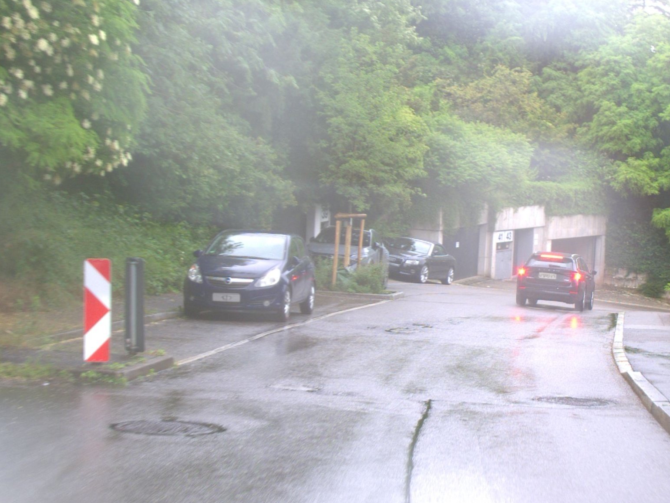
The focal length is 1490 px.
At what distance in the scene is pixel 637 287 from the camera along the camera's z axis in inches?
2738

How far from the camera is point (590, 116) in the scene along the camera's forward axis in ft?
236

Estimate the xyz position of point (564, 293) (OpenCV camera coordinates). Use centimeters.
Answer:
(578, 106, 3743)

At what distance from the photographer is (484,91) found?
64.8m

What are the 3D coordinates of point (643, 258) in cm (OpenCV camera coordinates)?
(1448, 31, 6977)

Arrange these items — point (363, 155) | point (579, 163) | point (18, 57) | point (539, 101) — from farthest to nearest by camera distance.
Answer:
1. point (579, 163)
2. point (539, 101)
3. point (363, 155)
4. point (18, 57)

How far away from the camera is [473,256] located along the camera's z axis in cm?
5907

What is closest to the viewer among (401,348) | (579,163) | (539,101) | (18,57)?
(18,57)

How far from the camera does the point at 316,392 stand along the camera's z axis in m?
14.4

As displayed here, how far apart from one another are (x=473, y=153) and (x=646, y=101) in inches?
672

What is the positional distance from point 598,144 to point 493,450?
60.6m

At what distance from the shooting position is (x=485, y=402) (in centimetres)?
1404

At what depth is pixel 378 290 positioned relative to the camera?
34.3m

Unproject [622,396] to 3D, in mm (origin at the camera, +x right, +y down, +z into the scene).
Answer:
(2929, 1461, 15118)

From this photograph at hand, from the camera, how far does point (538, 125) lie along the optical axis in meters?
68.7

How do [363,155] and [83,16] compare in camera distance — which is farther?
[363,155]

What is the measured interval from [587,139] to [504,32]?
30.4ft

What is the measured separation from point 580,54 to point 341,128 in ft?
136

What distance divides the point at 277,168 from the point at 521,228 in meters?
30.2

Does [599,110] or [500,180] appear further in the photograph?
[599,110]

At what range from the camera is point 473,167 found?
179ft

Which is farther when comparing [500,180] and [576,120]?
[576,120]

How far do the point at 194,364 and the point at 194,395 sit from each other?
73.5 inches
